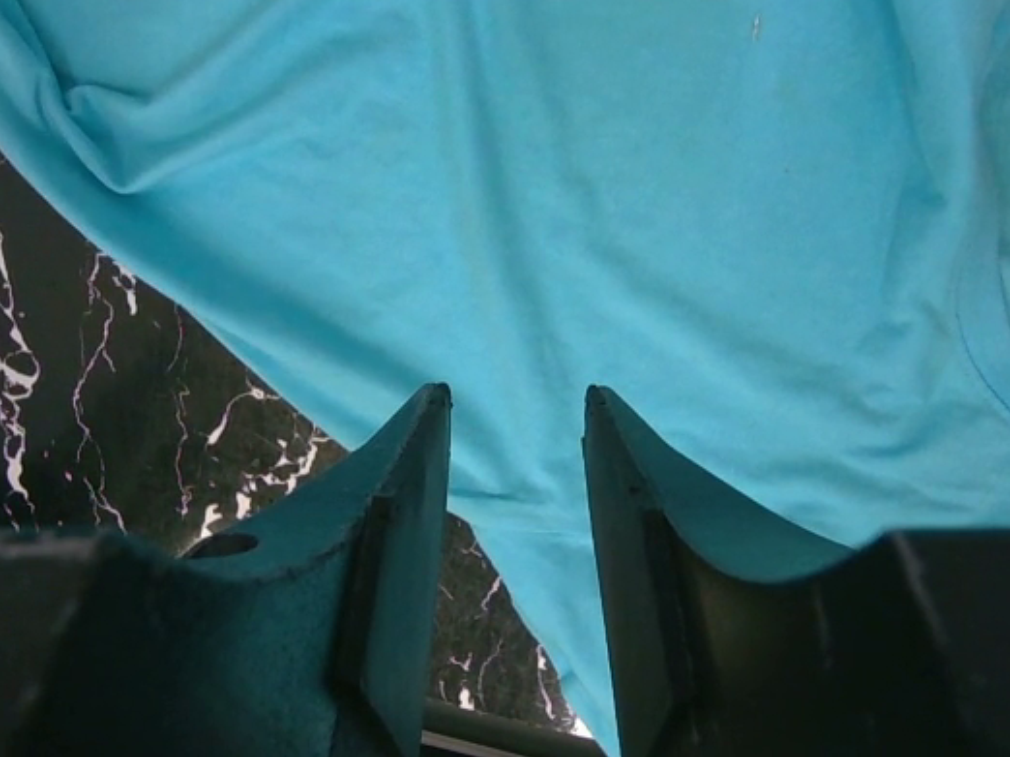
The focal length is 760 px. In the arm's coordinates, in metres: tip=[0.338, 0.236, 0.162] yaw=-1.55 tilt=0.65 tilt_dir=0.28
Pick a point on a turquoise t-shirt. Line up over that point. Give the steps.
Turquoise t-shirt: pixel (683, 121)
Spot straight below the gripper: (593, 261)
Gap right in the picture: about 0.031 m
Gap up in the picture: about 0.051 m
Picture right, in the arm's axes = (cos(yaw), sin(yaw)) = (cos(-1.55), sin(-1.55)) = (0.021, -1.000)
Picture up, in the arm's axes = (-sin(yaw), cos(yaw)) = (1.000, 0.021)
Move = gap right * picture right + gap up * picture up = 0.031 * (0.021, -1.000) + 0.051 * (1.000, 0.021) = (0.052, -0.030) m
Target = tip + move = (0.338, 0.236) + (0.052, -0.030) = (0.390, 0.206) m
Distance to move = sqrt(0.052^2 + (-0.030)^2) = 0.060 m
Lined up before the move (within 0.02 m)? 0.060 >= 0.02, so no
